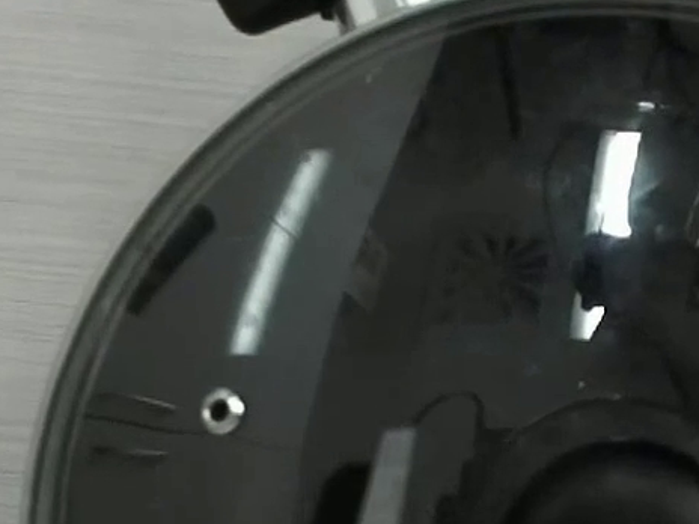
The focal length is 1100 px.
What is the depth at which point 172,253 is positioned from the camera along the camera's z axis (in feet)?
0.830

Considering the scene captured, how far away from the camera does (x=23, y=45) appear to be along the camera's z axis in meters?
0.389

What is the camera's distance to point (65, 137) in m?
0.382

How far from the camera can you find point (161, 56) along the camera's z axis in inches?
14.94

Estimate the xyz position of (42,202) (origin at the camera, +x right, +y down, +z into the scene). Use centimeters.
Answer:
(-9.7, -1.8, 38.0)

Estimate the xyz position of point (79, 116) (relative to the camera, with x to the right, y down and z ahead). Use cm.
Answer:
(-8.5, -4.6, 38.2)

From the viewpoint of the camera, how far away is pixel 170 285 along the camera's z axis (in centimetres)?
25.2

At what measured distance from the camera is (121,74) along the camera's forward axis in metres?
0.381

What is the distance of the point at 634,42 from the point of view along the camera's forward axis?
23.6cm

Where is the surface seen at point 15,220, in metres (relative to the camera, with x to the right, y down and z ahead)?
(-0.105, -0.012, 0.381)

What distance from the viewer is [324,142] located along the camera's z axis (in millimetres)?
249

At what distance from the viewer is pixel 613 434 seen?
18.7cm
